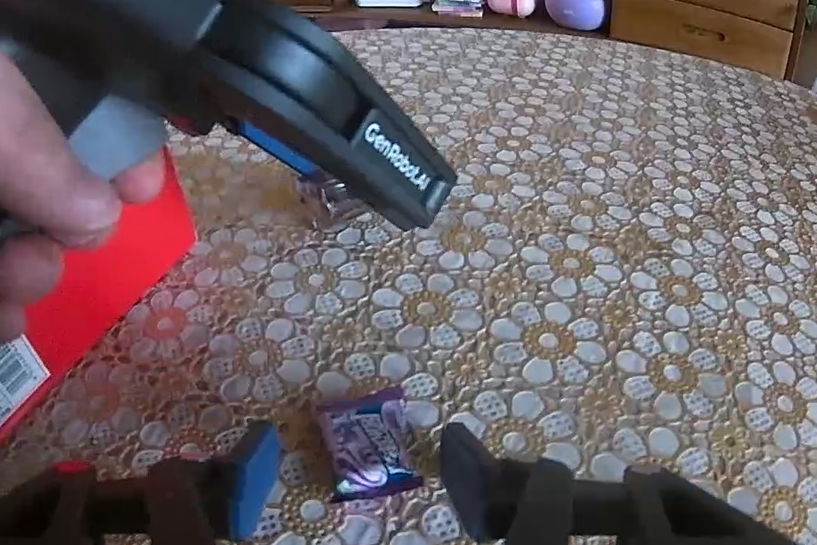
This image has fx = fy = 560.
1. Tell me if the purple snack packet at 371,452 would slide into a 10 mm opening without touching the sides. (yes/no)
No
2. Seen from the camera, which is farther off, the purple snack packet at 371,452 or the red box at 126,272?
The red box
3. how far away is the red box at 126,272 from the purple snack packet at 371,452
135 mm
